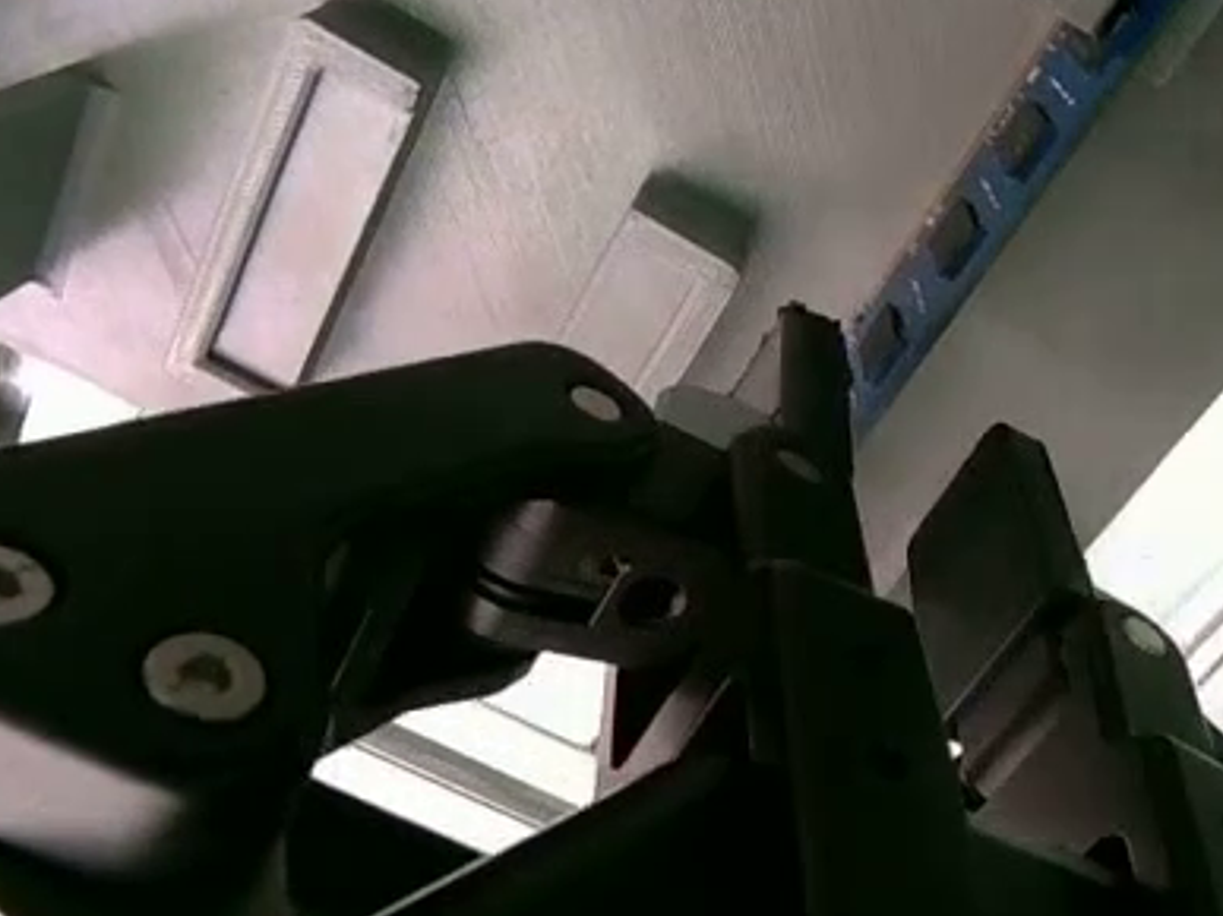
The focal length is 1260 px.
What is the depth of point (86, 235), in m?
0.182
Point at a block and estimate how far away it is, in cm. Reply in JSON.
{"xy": [358, 74], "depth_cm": 15.7}
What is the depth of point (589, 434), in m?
0.109
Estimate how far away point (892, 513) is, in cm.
20.2
